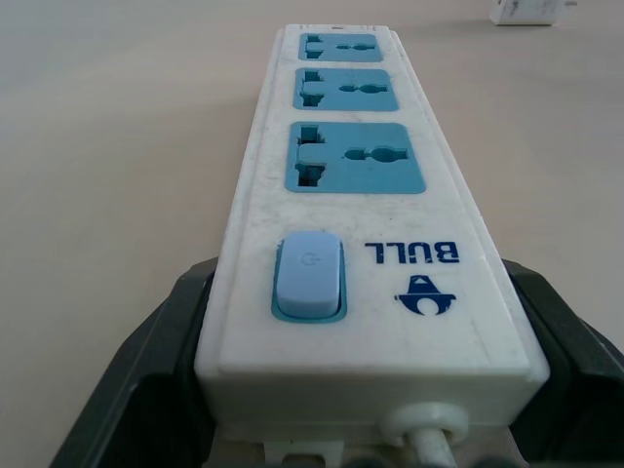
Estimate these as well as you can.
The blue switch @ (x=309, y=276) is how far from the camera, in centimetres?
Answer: about 6.5 centimetres
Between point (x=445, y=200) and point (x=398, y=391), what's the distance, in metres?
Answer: about 0.042 metres
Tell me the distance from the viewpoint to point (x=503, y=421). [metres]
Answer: about 0.067 metres
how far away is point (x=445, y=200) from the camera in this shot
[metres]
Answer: about 0.083 metres
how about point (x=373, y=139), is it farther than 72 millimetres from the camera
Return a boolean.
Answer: true
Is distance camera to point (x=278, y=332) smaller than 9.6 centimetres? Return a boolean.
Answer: true
